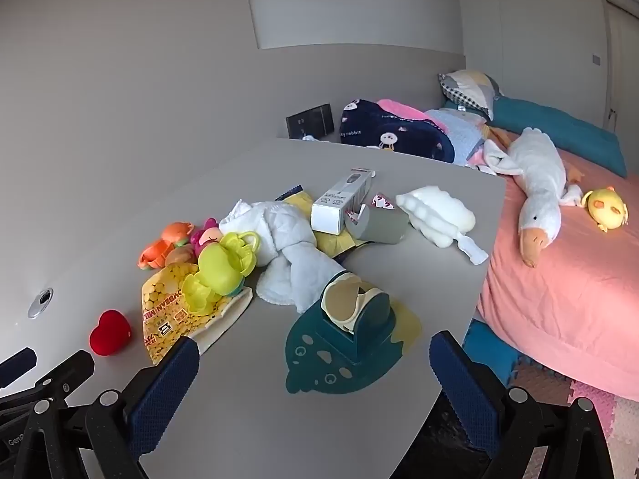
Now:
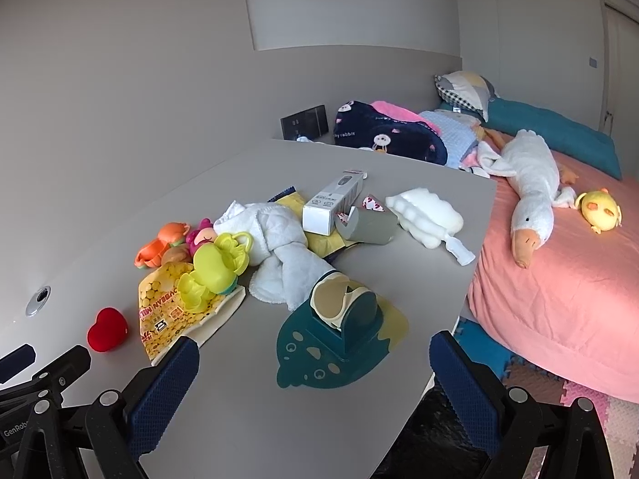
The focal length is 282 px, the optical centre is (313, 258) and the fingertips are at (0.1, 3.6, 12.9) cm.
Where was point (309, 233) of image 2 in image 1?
[318, 233]
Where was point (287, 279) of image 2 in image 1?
[296, 279]
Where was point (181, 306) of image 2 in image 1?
[186, 309]
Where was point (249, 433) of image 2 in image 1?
[257, 441]
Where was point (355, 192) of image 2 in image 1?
[364, 190]
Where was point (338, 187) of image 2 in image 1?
[347, 185]
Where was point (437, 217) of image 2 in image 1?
[448, 215]
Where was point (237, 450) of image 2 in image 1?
[244, 459]
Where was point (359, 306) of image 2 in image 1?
[372, 308]
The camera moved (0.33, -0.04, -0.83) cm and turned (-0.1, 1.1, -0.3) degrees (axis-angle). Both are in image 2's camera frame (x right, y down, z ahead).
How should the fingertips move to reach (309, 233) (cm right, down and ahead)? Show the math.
Match in image 1: (318, 233)
Lens distortion: small
With the camera's turn undone = (318, 233) rotated by (0.1, -1.1, 0.3) degrees = (313, 233)
Shift in x = 313 − 309 = 4 px, too small to triangulate
Depth by eye ≈ 27.6 cm
Right of the camera = (x − centre x) × depth / focal length = (309 − 313) × 27.6 / 282 = -0.4 cm
Down from the camera = (y − centre y) × depth / focal length = (233 − 258) × 27.6 / 282 = -2.4 cm
Offset = (right, down, depth) − fingertips = (-0.4, -2.4, 27.6) − (0.1, 3.6, 12.9) = (-0.5, -6.0, 14.7) cm
Between the fingers? no
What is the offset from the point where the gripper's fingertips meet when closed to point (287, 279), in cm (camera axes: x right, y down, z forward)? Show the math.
Match in image 1: (296, 279)
Lens distortion: small
With the camera's turn undone = (296, 279) rotated by (0.1, -1.1, 0.3) degrees = (290, 278)
Shift in x = 290 − 287 = 3 px, too small to triangulate
Depth by eye ≈ 23.2 cm
Right of the camera = (x − centre x) × depth / focal length = (287 − 313) × 23.2 / 282 = -2.1 cm
Down from the camera = (y − centre y) × depth / focal length = (279 − 258) × 23.2 / 282 = 1.7 cm
Offset = (right, down, depth) − fingertips = (-2.1, 1.7, 23.2) − (0.1, 3.6, 12.9) = (-2.2, -1.9, 10.3) cm
Between the fingers? no
